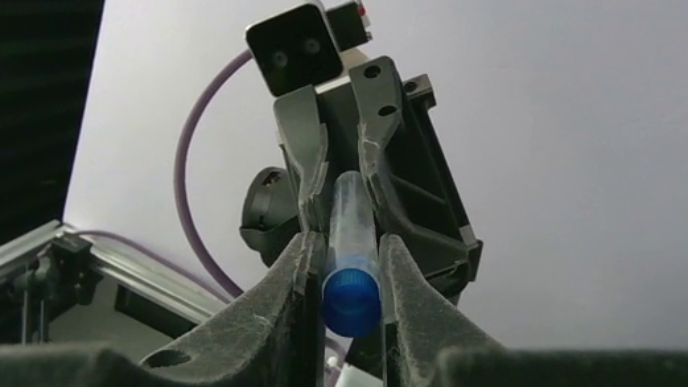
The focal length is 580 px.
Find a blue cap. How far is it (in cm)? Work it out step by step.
Pixel: (349, 304)
Edges: (351, 268), (351, 337)
Span in the image = 337 − 268 = 69 px
Real span ≈ 1.5 cm
Distance = focal length × real span ÷ span in the image = 580 × 1.5 ÷ 69 = 12.6 cm
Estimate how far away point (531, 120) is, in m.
0.646
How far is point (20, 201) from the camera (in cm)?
353.5
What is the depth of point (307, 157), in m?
0.236
